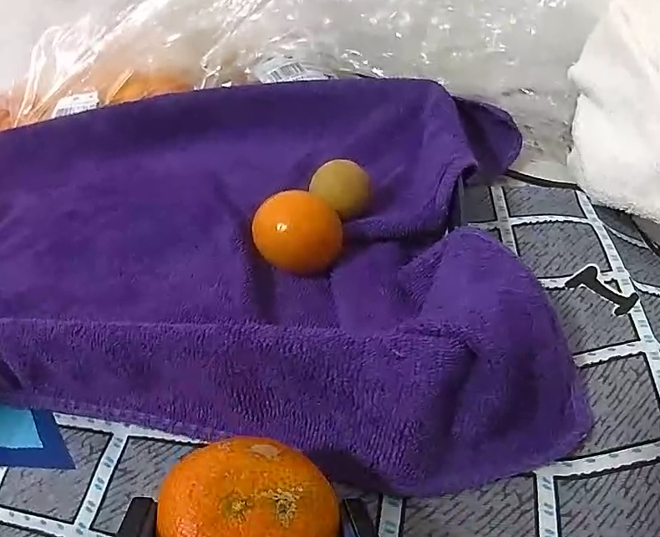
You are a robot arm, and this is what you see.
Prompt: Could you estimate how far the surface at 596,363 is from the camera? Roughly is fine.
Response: Somewhere near 15 cm.

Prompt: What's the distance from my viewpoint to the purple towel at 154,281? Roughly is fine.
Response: Its depth is about 20 cm.

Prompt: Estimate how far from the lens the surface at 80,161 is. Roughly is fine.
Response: Somewhere near 31 cm.

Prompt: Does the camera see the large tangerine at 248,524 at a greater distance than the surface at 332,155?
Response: no

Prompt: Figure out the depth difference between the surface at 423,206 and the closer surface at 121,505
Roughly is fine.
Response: 7 cm.

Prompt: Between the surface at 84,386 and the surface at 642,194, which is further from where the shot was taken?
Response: Probably the surface at 642,194.

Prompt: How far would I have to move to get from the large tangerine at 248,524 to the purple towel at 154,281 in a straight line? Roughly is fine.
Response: They're about 13 cm apart.

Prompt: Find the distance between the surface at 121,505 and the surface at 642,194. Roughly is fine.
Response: Close to 23 cm.

